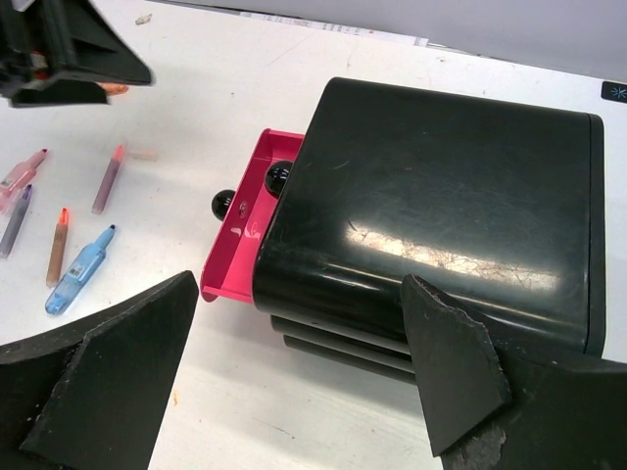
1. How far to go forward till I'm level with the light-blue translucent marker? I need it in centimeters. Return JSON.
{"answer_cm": 18.2}
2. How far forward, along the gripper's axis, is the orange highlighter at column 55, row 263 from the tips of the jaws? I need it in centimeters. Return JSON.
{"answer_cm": 17.8}
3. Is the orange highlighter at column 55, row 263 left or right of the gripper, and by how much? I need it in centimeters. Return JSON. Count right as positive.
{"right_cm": -30.0}
